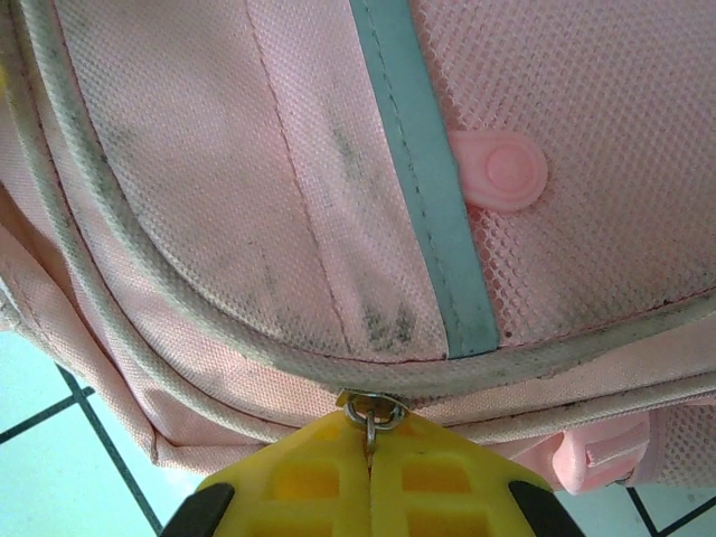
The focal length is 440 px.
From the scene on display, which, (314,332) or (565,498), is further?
(565,498)

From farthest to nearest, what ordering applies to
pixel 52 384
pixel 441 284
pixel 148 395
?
pixel 52 384 > pixel 148 395 > pixel 441 284

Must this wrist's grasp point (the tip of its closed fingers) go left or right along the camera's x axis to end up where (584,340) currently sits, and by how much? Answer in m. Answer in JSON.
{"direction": "right", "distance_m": 0.037}

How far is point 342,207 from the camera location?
0.076 metres

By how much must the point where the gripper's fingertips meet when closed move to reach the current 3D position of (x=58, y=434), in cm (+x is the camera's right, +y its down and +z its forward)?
(-13.2, 3.6, 9.8)

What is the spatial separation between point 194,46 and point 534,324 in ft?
0.257

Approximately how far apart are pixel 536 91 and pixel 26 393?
8.83 inches

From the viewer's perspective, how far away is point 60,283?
119mm

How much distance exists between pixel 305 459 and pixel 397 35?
72mm

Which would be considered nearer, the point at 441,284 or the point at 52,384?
the point at 441,284

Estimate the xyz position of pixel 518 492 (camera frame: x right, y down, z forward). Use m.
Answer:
(0.022, 0.030, 0.060)

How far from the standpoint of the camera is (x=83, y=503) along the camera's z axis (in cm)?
19.2

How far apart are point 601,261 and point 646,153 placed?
2.3 centimetres

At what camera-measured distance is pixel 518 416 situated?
0.316 ft

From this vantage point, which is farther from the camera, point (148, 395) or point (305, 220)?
point (148, 395)

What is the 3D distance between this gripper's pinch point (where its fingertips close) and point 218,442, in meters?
0.049

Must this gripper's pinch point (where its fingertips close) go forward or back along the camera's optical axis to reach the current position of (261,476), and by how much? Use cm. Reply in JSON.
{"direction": "back", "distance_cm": 2.7}

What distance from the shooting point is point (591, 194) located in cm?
8.0

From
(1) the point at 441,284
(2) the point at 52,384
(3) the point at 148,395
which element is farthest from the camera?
(2) the point at 52,384

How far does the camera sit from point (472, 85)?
0.254 ft

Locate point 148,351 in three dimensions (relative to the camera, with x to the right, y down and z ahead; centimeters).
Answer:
(-4.8, 1.8, 10.1)

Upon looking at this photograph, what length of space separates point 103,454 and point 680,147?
0.230 metres

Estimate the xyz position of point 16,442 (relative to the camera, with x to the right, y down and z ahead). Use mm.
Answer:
(-148, 73, 189)

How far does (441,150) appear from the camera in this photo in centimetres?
7.4

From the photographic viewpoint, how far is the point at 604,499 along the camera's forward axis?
214mm

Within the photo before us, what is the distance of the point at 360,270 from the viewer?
76 millimetres
